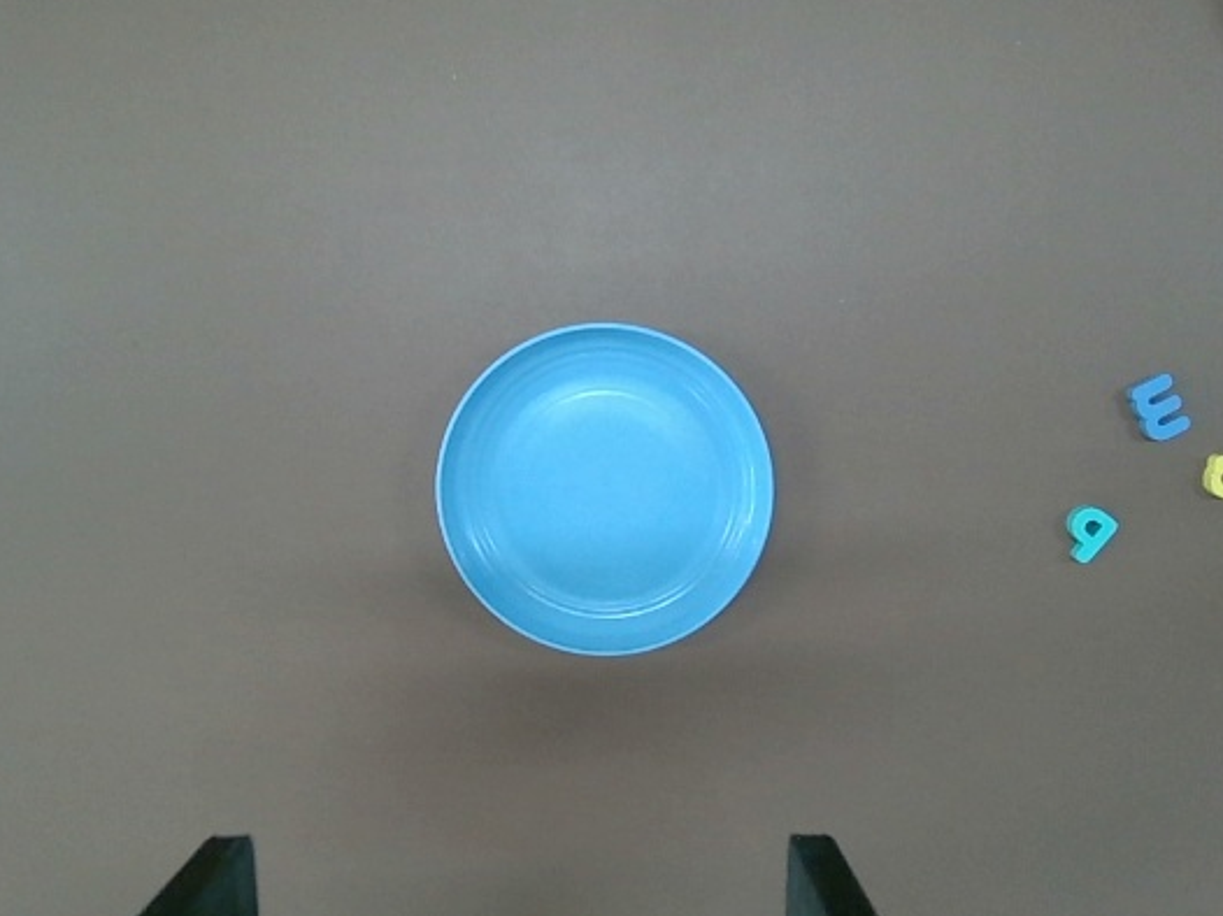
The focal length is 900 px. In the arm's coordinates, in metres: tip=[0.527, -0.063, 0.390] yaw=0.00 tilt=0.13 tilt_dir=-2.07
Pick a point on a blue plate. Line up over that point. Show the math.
Blue plate: at (603, 482)
Spot straight below the gripper: (604, 488)
Gap right in the image ≈ -0.001 m
Gap up in the image ≈ 0.004 m
Image right, in the arm's axes = (cos(yaw), sin(yaw)) = (cos(0.00), sin(0.00)) = (1.000, 0.000)
Image up, in the arm's axes = (-sin(yaw), cos(yaw)) = (0.000, 1.000)
Move = gap right × image right + gap up × image up = -0.001 × (1.000, 0.000) + 0.004 × (0.000, 1.000) = (-0.001, 0.004) m
Target = tip + move = (0.527, -0.063) + (-0.001, 0.004) = (0.526, -0.059) m
Length of the move = √((-0.001)² + 0.004²) = 0.004 m
Lined up before the move (within 0.02 m)? 0.004 < 0.02, so yes
